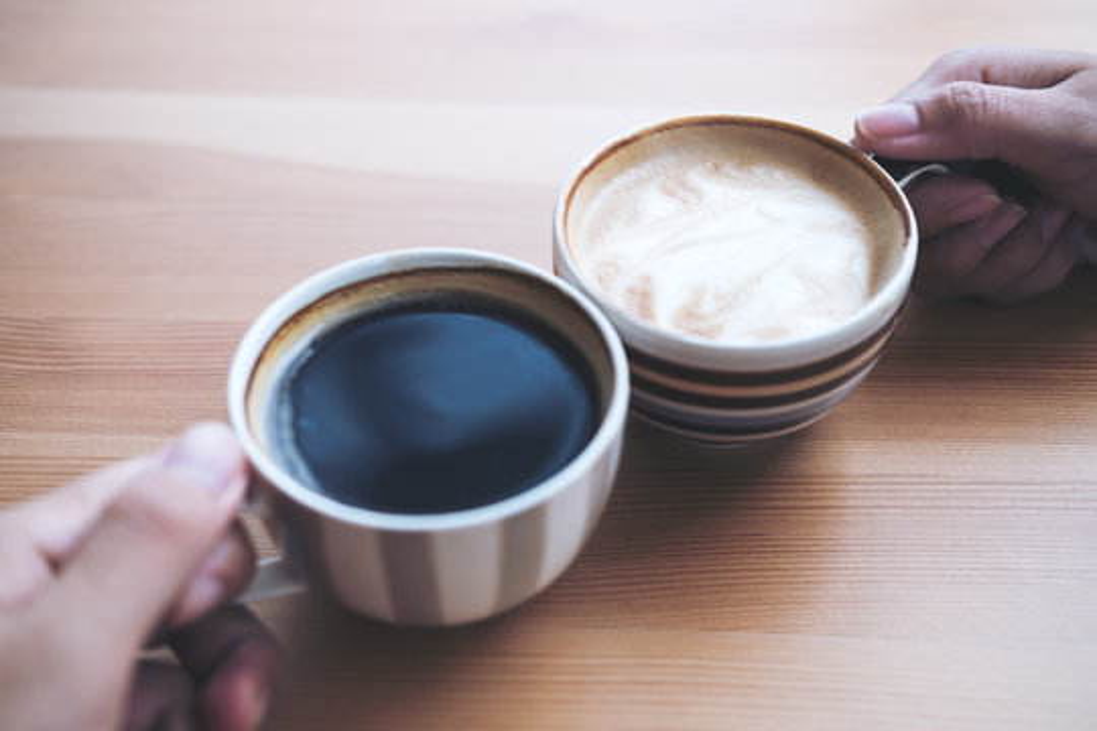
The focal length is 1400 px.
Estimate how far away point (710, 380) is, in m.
0.34
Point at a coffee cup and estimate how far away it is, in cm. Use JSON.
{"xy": [427, 433], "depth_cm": 33.8}
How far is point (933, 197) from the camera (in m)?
0.42
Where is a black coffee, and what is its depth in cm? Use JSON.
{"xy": [433, 409], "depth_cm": 34.4}
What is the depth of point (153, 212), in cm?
47.7
